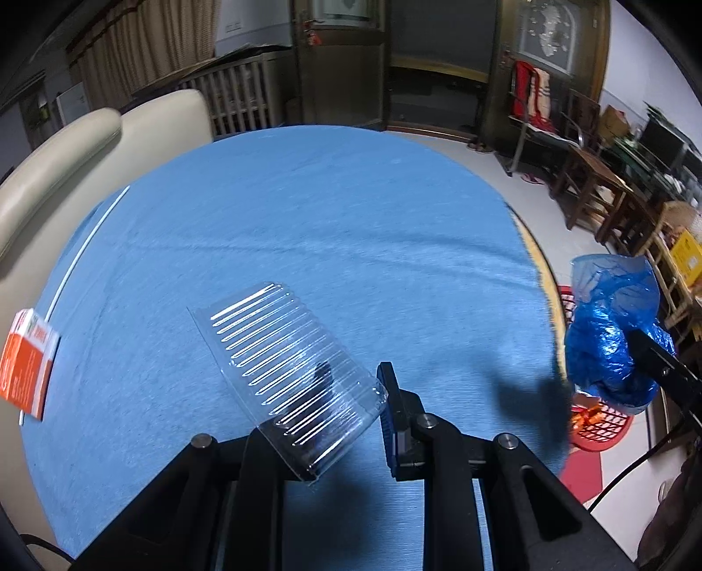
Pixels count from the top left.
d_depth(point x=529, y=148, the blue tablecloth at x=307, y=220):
151.6 cm
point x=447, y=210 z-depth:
31.6 cm
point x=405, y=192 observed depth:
34.1 cm
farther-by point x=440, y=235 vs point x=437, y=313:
6.1 cm
